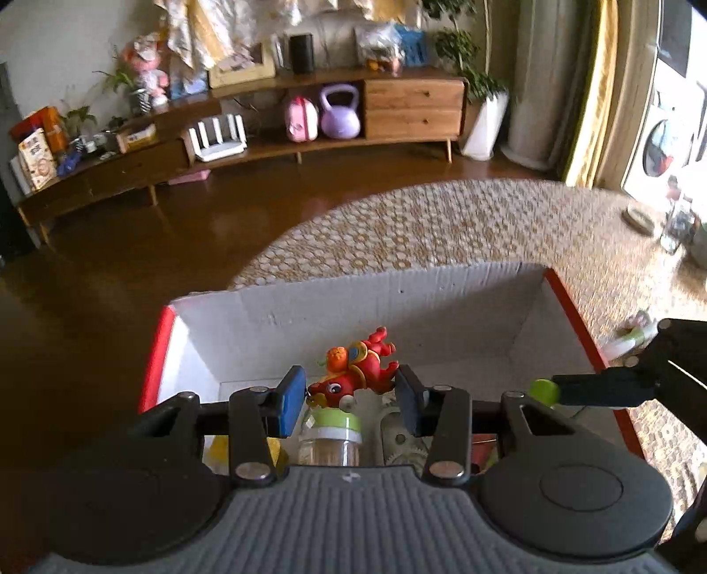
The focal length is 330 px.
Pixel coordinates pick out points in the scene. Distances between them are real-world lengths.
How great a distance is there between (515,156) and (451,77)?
0.638 metres

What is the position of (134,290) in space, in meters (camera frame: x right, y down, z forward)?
(-0.839, -0.011, 1.094)

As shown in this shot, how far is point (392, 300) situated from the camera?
0.225 m

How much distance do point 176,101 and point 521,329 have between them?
1.721 metres

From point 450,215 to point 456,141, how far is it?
1.512 meters

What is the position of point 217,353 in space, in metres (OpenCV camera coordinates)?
(-0.105, 0.048, 0.244)

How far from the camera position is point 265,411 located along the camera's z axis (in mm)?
101

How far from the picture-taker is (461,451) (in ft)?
0.214

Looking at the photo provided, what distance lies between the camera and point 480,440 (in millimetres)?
214

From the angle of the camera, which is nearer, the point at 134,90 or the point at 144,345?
the point at 144,345

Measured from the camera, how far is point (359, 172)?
5.076 ft

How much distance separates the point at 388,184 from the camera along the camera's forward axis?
147.4 cm

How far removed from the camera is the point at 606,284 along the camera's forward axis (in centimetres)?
34.4

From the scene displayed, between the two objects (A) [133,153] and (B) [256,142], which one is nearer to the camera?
(A) [133,153]

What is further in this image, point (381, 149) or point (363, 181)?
point (381, 149)

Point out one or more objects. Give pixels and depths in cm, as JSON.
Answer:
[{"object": "patterned rug", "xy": [442, 220], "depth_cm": 43.5}, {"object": "green lid", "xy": [332, 434], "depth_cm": 20.4}, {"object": "open cardboard box", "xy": [353, 304], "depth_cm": 22.4}]

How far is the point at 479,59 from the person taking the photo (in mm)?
1312

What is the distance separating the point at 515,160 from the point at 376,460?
1936mm
